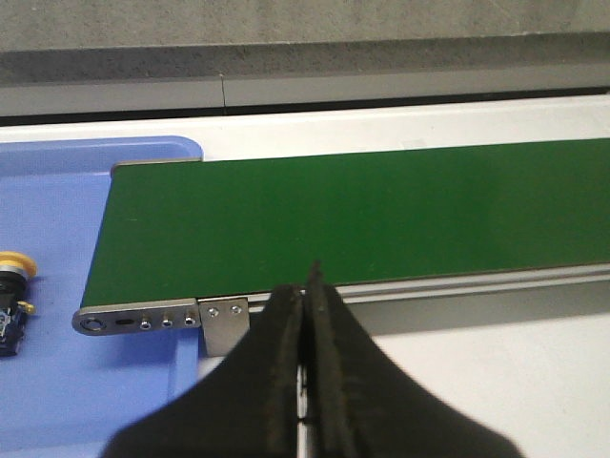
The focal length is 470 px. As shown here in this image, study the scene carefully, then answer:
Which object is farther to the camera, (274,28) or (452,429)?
(274,28)

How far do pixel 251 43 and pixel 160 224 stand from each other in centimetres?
27.4

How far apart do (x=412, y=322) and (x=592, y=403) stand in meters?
0.138

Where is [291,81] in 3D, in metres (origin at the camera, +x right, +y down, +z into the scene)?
(-0.019, -0.160, 0.593)

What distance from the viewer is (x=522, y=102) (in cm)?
63.0

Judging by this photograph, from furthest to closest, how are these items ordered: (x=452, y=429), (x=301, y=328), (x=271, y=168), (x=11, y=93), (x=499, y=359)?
(x=11, y=93) → (x=271, y=168) → (x=499, y=359) → (x=301, y=328) → (x=452, y=429)

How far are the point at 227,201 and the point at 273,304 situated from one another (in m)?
0.295

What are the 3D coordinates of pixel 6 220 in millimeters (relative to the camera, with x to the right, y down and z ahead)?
(-290, 13, 456)

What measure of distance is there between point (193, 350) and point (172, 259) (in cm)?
6.8

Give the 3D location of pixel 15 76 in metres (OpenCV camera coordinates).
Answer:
(-0.326, -0.147, 0.530)

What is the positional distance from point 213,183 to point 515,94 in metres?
0.475

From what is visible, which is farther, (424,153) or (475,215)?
(424,153)

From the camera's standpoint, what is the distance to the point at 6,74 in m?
0.527

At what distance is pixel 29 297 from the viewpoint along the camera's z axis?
0.396 m

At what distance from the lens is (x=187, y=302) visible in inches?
12.54

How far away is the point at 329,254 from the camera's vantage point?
35.8cm

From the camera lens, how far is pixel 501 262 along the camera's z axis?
354 mm

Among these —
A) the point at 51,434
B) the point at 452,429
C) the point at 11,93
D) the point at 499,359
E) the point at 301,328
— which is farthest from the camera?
the point at 11,93

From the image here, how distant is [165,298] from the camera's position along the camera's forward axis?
1.052 feet

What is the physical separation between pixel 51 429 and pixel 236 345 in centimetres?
30.8

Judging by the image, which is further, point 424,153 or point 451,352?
point 424,153

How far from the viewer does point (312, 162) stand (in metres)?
0.434

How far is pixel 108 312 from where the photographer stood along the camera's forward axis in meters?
0.310
